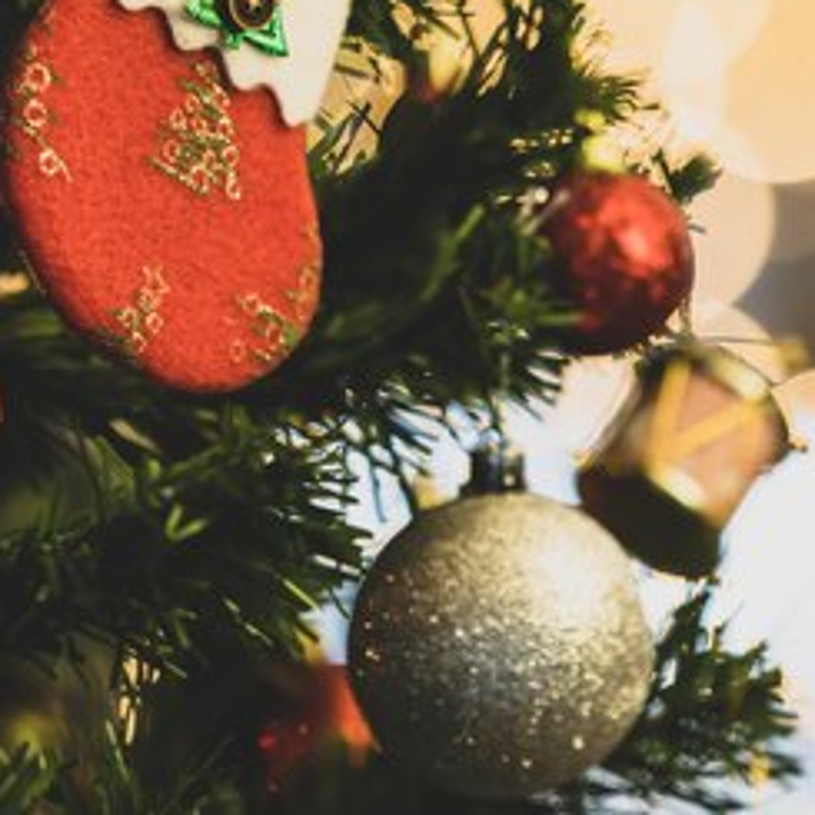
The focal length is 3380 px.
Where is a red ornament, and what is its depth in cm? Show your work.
Position in the image: (620, 257)
Opposite edges: (603, 174), (633, 344)
Apparent size = sqrt((633 - 603)**2 + (344 - 174)**2) = 173 px
Physical size ~ 3.5 cm
Depth = focal length * physical size / apparent size = 3380 * 3.5 / 173 = 68.4 cm
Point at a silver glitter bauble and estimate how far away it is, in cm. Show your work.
Position in the image: (500, 647)
Opposite edges: (424, 776), (580, 513)
Apparent size = sqrt((580 - 424)**2 + (776 - 513)**2) = 306 px
Physical size ~ 6.1 cm
Depth = focal length * physical size / apparent size = 3380 * 6.1 / 306 = 67.4 cm
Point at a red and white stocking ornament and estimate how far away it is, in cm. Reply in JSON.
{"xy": [184, 104], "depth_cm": 66.1}
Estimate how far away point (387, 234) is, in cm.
69.7
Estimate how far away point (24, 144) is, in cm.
63.1
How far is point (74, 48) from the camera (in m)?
0.641
